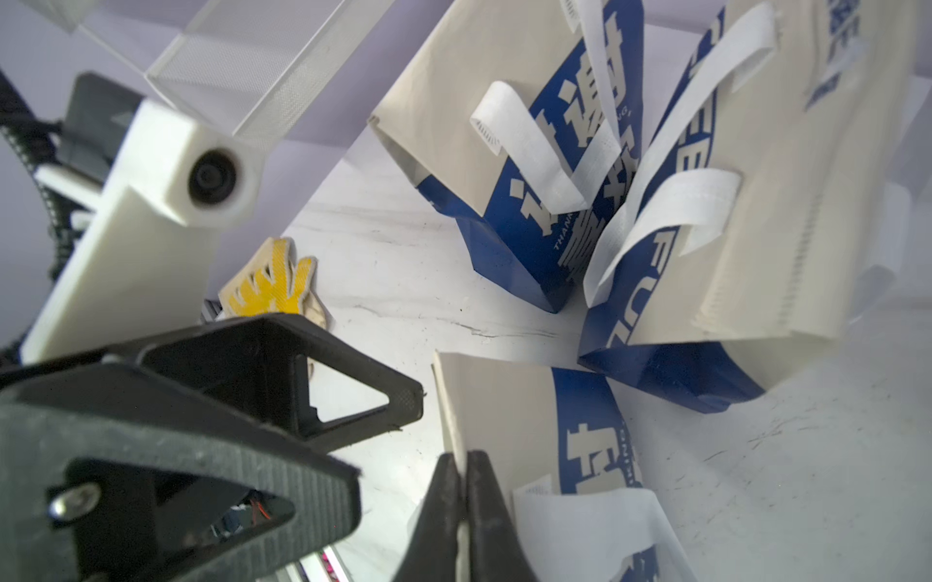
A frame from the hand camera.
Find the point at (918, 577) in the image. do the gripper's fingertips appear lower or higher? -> Higher.
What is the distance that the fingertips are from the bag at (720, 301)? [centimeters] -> Approximately 8.6 cm.
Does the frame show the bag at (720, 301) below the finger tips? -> No.
